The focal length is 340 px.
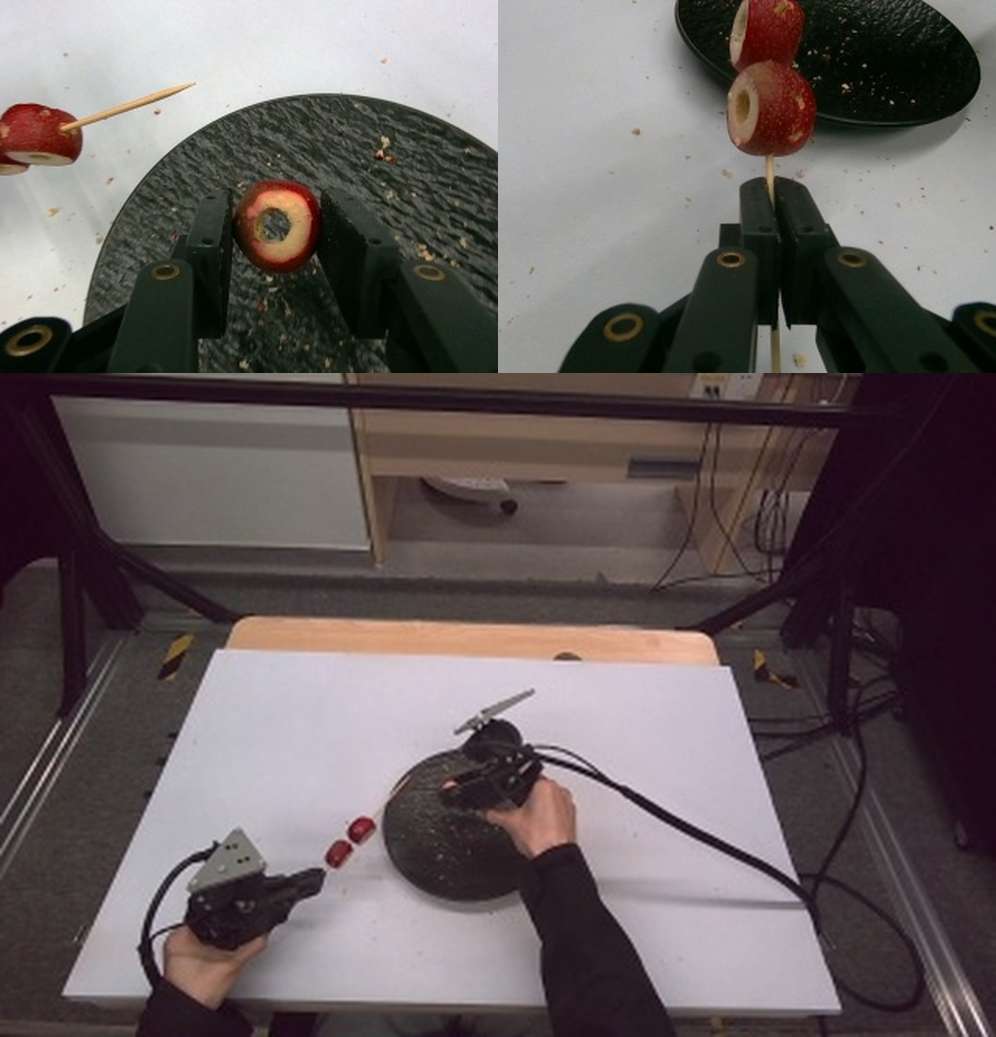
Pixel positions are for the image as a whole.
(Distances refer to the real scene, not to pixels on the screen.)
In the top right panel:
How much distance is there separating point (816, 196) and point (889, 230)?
3.8cm

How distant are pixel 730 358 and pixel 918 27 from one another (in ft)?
0.976

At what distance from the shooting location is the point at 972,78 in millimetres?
220

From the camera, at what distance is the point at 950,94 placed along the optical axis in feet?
0.687

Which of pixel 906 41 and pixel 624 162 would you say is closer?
pixel 624 162

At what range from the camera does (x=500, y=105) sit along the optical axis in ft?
0.573

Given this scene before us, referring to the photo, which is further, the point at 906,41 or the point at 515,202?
the point at 906,41

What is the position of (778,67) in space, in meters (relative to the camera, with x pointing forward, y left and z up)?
(0.086, -0.008, 0.030)

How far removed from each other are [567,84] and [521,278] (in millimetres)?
118

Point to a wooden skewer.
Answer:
(769, 172)

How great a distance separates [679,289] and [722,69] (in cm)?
11.9

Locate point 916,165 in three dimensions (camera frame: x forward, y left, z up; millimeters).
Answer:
(194, -96, 12)

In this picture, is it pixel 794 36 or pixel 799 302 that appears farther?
pixel 794 36

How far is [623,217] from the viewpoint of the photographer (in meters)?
0.147

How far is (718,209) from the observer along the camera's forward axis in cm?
15.7

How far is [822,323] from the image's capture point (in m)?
0.074

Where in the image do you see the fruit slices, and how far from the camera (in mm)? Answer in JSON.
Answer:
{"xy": [771, 109], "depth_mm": 82}

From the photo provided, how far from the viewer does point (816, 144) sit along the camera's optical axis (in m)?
0.193

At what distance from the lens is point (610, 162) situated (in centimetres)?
16.3
